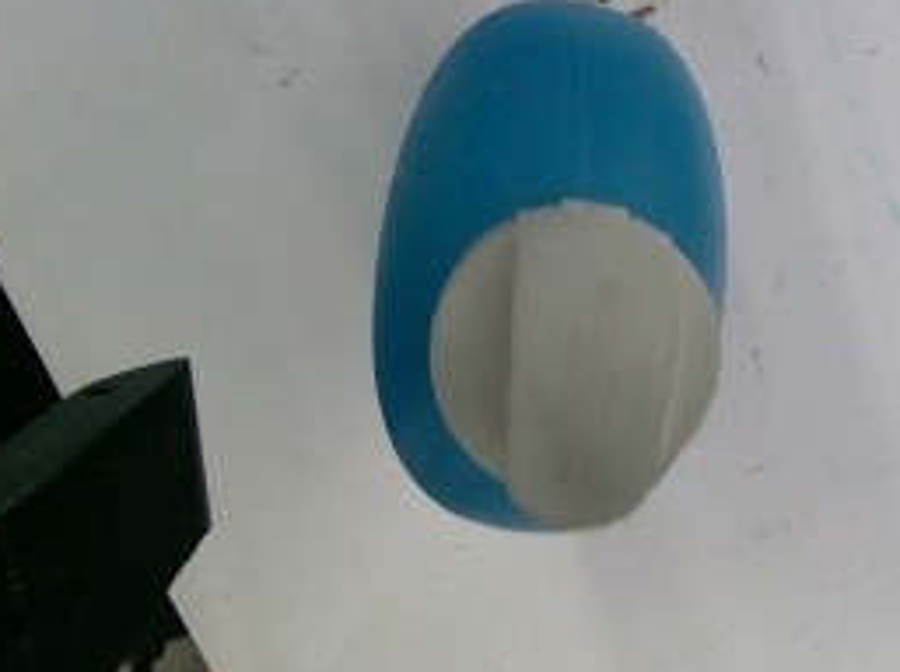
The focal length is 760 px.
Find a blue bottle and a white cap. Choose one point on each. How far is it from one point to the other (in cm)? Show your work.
Blue bottle: at (551, 250), depth ≈ 7.8 cm
White cap: at (576, 316), depth ≈ 7.6 cm
Difference across the image ≈ 0.7 cm
Depth difference = 7.8 - 7.6 = 0.2 cm
Distance = sqrt(difference across the image^2 + depth difference^2) = sqrt(0.7^2 + 0.2^2) = 0.7 cm
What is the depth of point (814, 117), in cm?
26.7
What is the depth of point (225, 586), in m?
0.287
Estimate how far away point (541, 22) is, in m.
0.114
